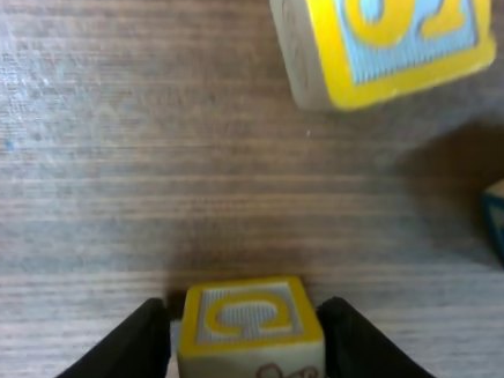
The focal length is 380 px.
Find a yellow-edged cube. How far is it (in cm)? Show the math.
Position in the image: (251, 318)
Endpoints: (179, 334), (324, 334)
Span in pixels = 324 - 179 = 145 px
Real span ≈ 3.0 cm
Depth = focal length · real span / span in pixels = 380 · 3.0 / 145 = 7.9 cm
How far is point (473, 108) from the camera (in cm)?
9.6
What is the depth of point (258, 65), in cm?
9.1
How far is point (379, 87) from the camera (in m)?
0.061
